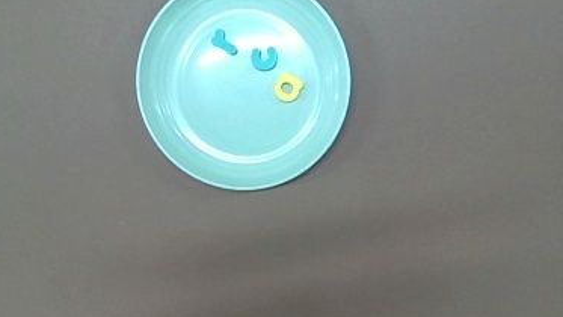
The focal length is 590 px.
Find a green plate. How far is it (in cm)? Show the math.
Location: (218, 118)
Edge pixels: (136, 80), (349, 80)
Span in pixels = 349 - 136 = 213 px
Actual span ≈ 19.6 cm
Depth = focal length * actual span / span in pixels = 590 * 19.6 / 213 = 54.3 cm
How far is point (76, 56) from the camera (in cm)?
56.1
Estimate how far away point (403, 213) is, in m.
0.577
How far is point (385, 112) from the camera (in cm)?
56.1
